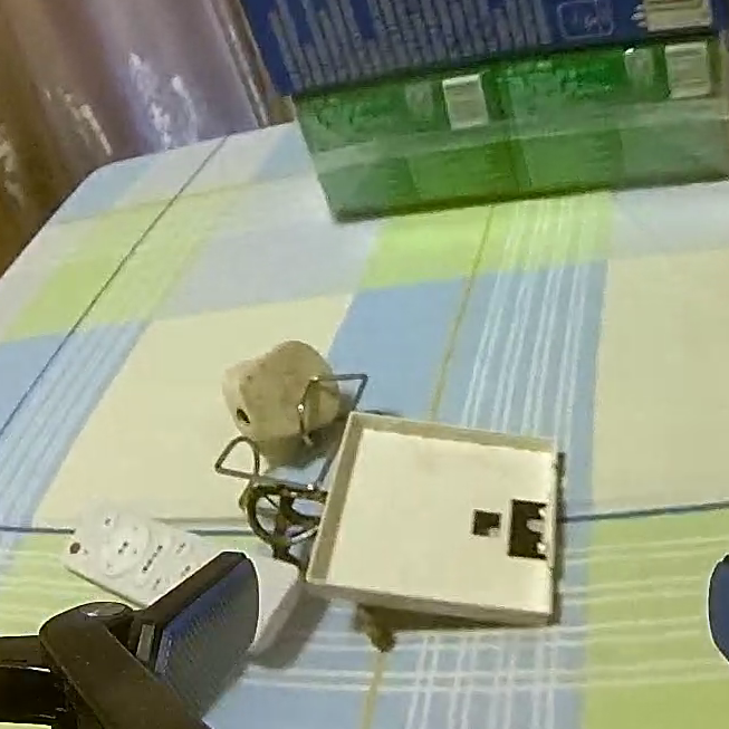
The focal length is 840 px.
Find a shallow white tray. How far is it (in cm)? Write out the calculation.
Position in the image: (409, 533)
Edge pixels: (327, 502), (556, 537)
Span in pixels = √((556 - 327)² + (537 - 502)²) = 232 px
Actual span ≈ 8.9 cm
Distance from the camera = focal length · actual span / span in pixels = 840 · 8.9 / 232 = 32.2 cm
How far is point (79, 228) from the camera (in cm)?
66.0
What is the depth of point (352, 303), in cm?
47.3
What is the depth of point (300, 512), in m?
0.347
